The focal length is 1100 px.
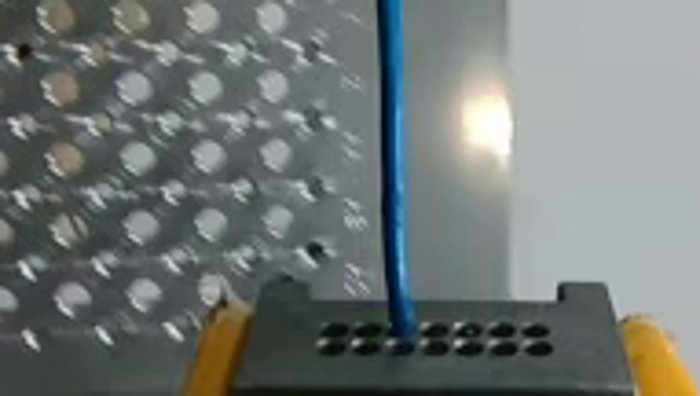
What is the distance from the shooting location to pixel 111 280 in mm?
326

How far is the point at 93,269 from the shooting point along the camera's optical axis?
325 millimetres

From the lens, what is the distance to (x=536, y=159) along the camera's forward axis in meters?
0.344

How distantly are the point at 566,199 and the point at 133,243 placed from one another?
13.4cm

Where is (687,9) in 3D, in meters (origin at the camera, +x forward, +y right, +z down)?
(0.345, 0.107, -0.060)

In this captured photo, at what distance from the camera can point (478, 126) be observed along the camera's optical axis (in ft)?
1.110

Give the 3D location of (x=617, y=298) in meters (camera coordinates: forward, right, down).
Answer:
(0.356, 0.087, 0.033)

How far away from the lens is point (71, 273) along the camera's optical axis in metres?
0.324

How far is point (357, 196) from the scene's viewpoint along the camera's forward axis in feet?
1.096

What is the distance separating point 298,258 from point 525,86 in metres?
0.088

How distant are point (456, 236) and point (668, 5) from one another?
100 mm

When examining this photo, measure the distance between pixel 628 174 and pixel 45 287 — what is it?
0.181 metres

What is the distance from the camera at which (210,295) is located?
1.086ft

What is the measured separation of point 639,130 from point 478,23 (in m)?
0.064

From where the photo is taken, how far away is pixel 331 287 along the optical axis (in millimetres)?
337

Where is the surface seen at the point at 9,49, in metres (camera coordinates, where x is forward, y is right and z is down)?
(0.314, -0.094, -0.041)

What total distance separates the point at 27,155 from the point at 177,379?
0.256 ft

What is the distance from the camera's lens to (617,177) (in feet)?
1.145
